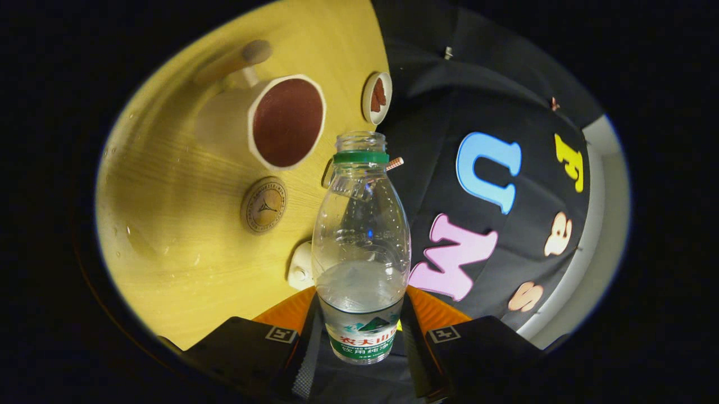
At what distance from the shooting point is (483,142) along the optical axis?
1.915 ft

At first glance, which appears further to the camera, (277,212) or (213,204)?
(277,212)

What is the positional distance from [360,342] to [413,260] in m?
0.570

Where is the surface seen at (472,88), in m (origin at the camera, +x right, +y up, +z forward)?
(0.529, 0.682, 0.585)

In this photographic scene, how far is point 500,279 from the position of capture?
1.832ft

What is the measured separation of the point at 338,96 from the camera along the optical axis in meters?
0.343

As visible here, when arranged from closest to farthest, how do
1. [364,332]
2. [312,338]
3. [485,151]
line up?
[312,338]
[364,332]
[485,151]

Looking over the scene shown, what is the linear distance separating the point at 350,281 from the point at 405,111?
0.790 meters

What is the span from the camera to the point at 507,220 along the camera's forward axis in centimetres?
56.2

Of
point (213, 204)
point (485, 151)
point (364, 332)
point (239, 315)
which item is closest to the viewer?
point (364, 332)

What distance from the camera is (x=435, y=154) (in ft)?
2.051

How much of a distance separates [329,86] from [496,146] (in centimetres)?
67.2

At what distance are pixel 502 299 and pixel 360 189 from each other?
900mm

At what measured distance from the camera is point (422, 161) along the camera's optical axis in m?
0.635

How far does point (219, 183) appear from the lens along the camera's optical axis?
162 mm

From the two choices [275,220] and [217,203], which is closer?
[217,203]

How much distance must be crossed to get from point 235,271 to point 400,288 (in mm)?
230

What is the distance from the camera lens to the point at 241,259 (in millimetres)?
211

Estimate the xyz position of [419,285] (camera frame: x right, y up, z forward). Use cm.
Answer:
(20.8, -33.3, 62.2)

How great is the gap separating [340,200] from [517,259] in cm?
82.9

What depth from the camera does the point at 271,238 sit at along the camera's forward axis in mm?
268

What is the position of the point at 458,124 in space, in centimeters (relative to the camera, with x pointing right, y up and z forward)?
(38.2, 40.1, 60.9)

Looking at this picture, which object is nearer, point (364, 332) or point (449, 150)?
point (364, 332)
